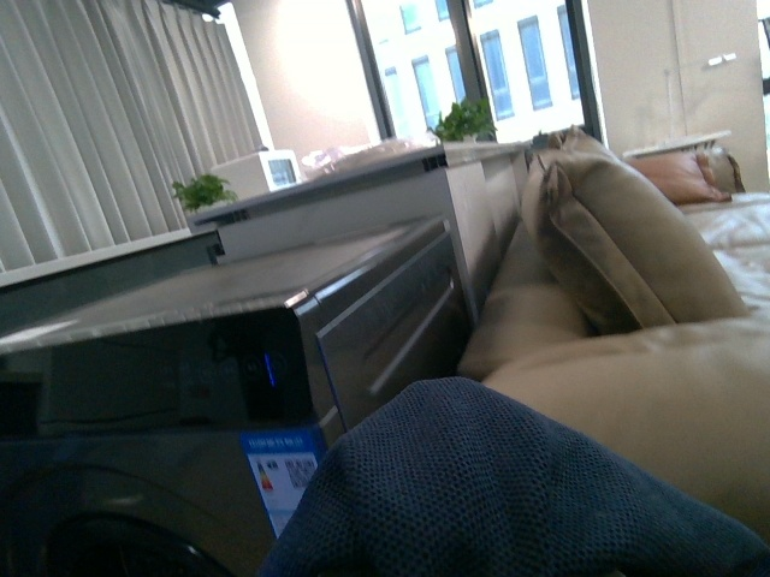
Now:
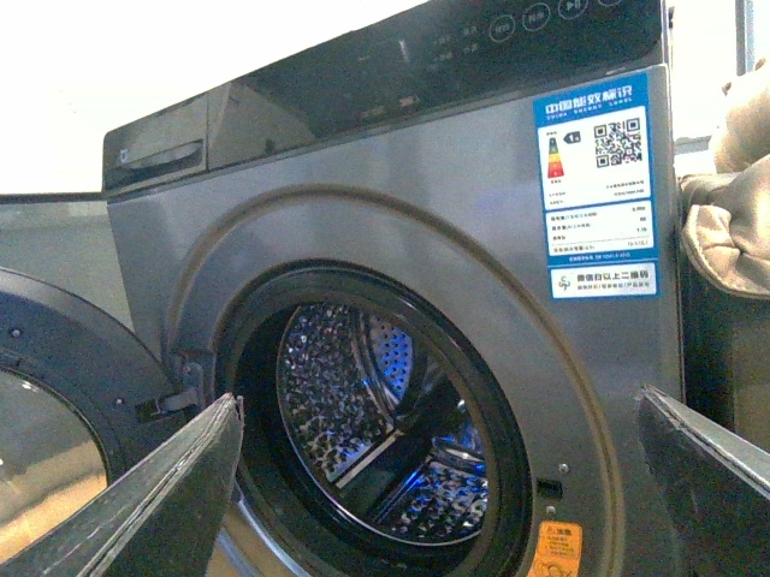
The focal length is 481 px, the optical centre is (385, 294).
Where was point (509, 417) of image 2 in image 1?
out of view
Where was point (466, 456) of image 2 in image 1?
hidden
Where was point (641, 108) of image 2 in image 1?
[311, 453]
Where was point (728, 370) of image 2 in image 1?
out of view
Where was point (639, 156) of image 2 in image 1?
hidden
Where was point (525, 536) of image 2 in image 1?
out of view
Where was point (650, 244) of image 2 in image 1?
hidden
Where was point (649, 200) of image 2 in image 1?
hidden
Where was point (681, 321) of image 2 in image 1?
out of view
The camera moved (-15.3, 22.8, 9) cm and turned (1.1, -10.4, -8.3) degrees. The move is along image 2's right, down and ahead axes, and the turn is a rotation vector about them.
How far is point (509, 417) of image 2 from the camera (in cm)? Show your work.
Same point in image 1: out of view, so can't triangulate
Depth ~ 36.8 cm
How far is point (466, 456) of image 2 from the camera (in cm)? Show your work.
Same point in image 1: hidden, so can't triangulate
Depth ~ 90.1 cm
